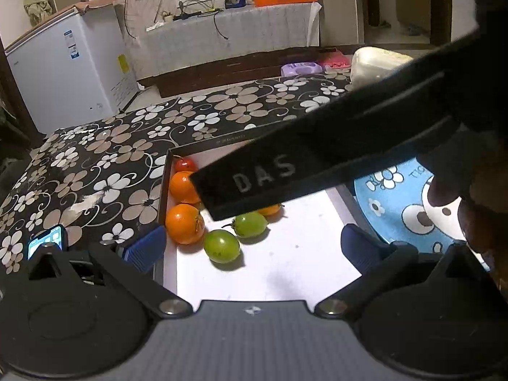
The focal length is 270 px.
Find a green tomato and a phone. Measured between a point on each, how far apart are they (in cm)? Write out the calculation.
Green tomato: pixel (221, 245), depth: about 22.6 cm
Phone: pixel (56, 235), depth: about 28.0 cm
Offset in the image plane: about 23.6 cm
Depth offset = 28.0 - 22.6 = 5.4 cm
Total distance = sqrt(offset in the image plane^2 + depth offset^2) = sqrt(23.6^2 + 5.4^2) = 24.2 cm
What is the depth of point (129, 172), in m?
0.389
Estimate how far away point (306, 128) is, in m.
0.071
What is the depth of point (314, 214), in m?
0.266
